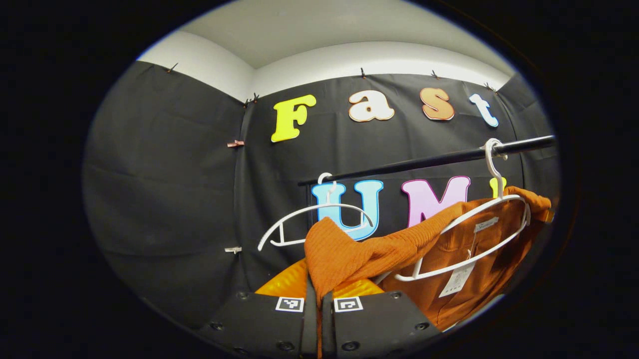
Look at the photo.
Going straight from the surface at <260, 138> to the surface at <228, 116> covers 34.8 cm.
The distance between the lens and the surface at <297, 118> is 89.6 cm.
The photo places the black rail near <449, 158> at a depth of 17.1 cm.
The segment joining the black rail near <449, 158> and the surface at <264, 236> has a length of 37.5 cm.
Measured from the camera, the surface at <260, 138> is 97.4 cm away.
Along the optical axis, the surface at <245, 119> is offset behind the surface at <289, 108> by 14.6 cm.
